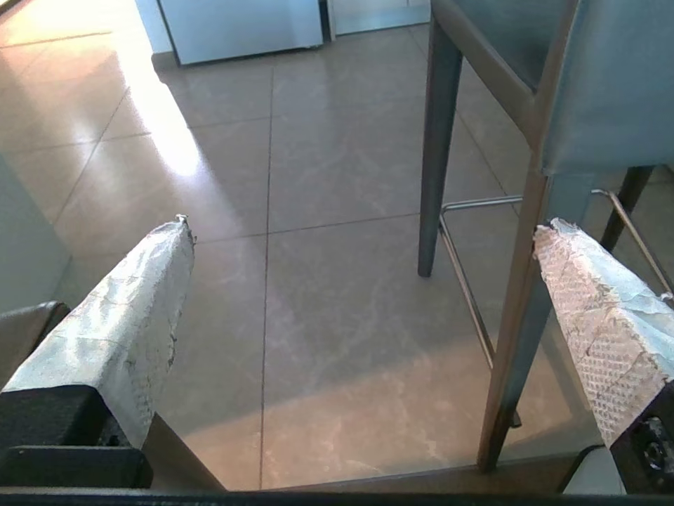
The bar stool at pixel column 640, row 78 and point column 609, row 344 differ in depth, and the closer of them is point column 609, row 344.
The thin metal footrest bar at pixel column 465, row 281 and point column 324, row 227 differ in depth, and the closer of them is the thin metal footrest bar at pixel column 465, row 281.
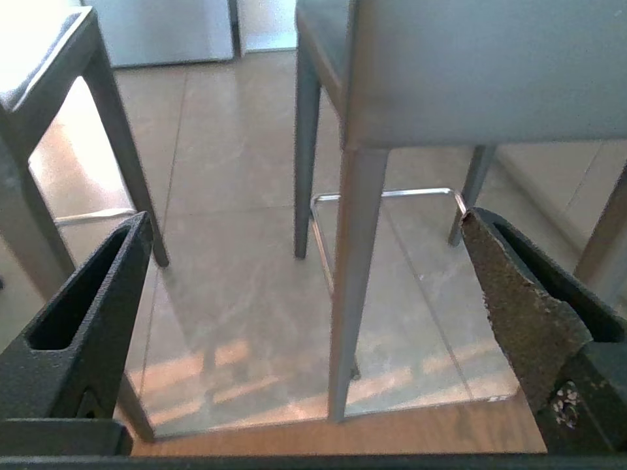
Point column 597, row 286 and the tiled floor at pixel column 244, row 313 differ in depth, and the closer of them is point column 597, row 286.
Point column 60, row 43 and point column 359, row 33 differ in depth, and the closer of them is point column 359, row 33.
